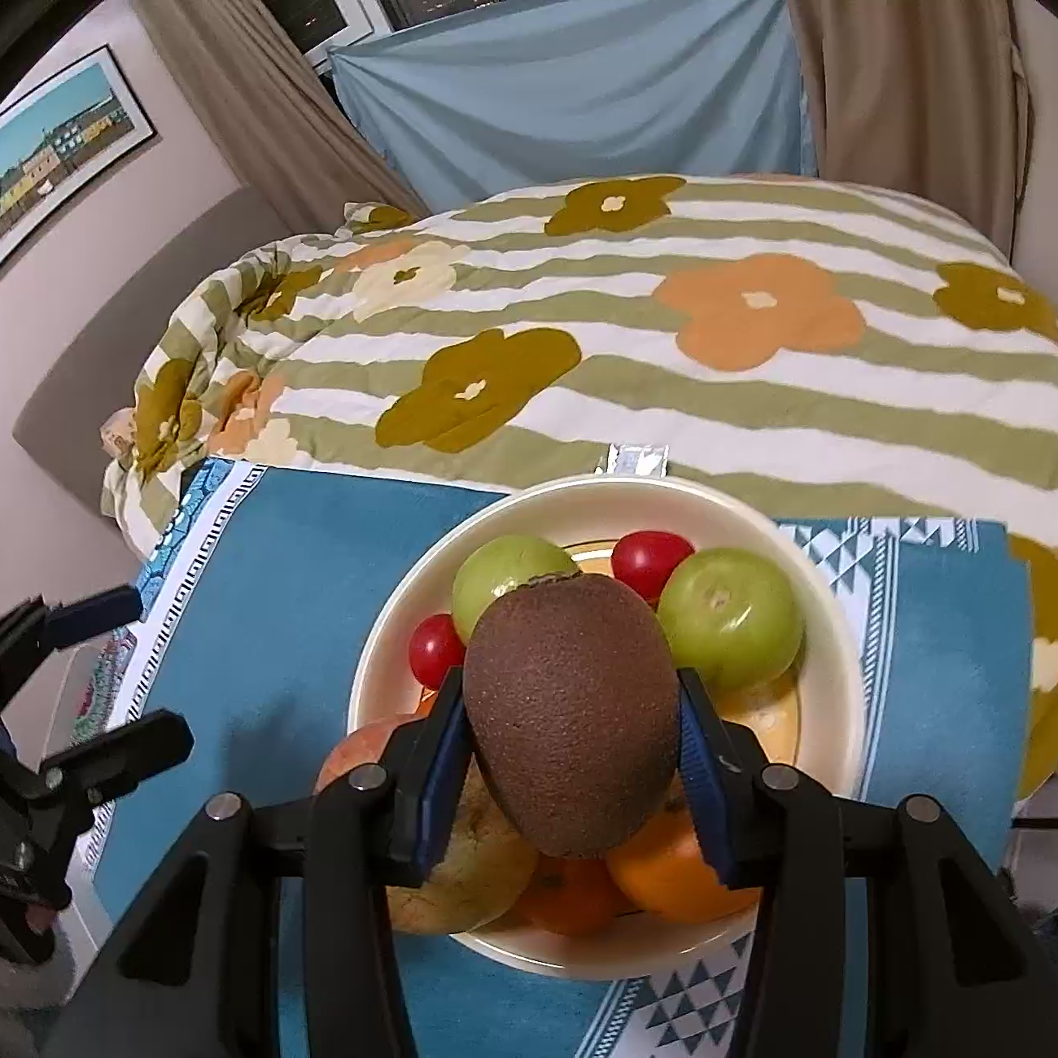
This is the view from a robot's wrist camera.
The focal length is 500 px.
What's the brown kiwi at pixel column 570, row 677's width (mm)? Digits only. 45
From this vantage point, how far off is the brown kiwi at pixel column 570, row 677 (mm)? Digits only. 96
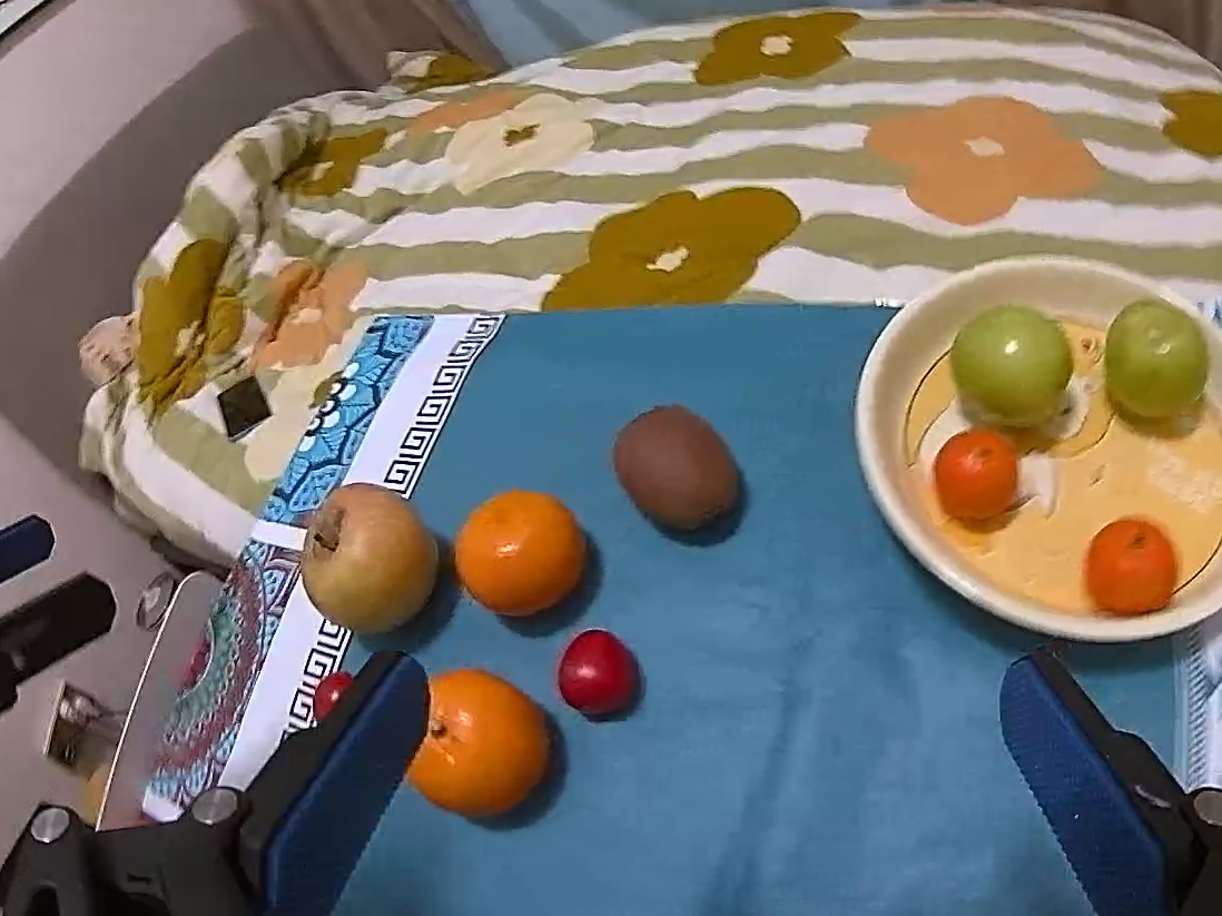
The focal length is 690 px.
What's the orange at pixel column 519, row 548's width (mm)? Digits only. 57
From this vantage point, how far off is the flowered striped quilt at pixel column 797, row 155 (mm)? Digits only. 783
